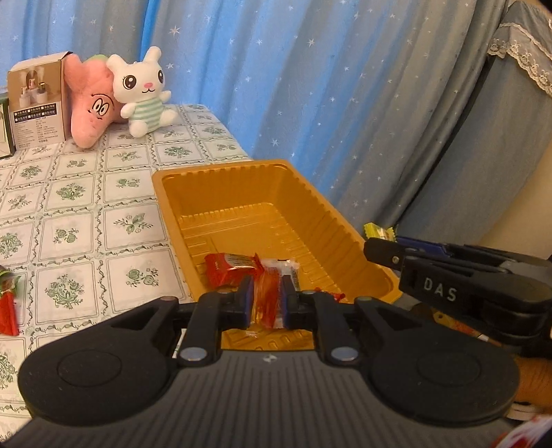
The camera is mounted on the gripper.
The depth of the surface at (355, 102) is 85.6 centimetres.
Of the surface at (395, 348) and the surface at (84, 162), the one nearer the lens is the surface at (395, 348).
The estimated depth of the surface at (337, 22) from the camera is 59.0 centimetres.
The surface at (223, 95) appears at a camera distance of 73.9 centimetres.
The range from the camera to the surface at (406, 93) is 81.4 centimetres.
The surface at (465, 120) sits 76.7 centimetres from the camera.
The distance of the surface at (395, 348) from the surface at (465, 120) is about 112.9 centimetres.
